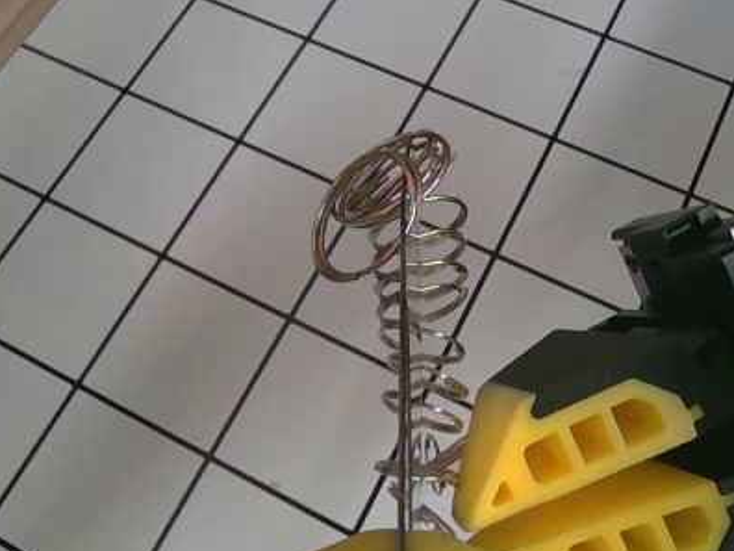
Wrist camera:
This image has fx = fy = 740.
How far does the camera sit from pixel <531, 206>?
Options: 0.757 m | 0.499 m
0.499 m
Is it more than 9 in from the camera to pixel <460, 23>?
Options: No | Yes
Yes
